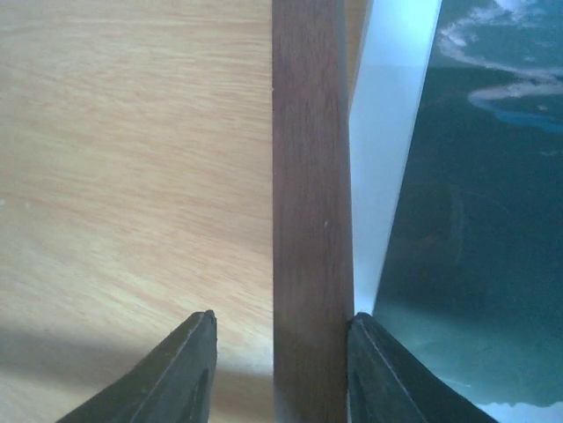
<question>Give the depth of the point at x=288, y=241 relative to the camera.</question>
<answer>Approx. 0.09 m.</answer>
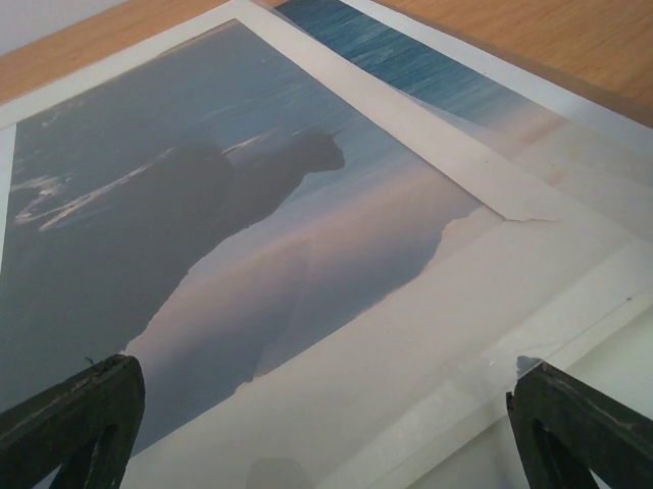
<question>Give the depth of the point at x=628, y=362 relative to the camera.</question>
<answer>Approx. 0.11 m.</answer>
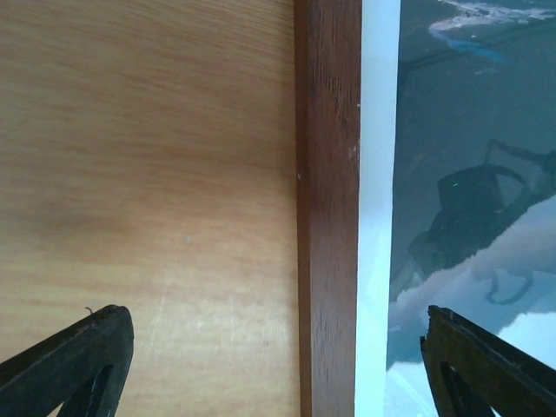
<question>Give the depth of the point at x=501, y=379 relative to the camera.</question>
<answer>Approx. 0.06 m.</answer>
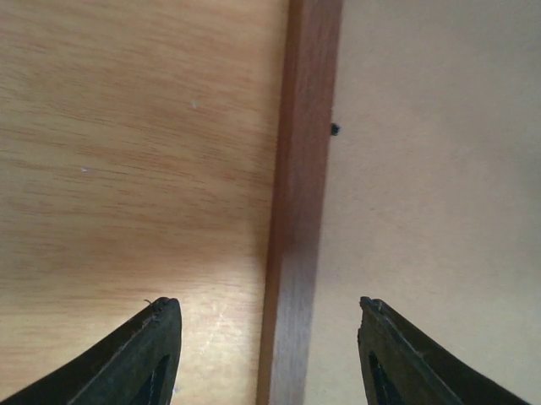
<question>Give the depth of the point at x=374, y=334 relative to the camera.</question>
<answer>Approx. 0.09 m.</answer>
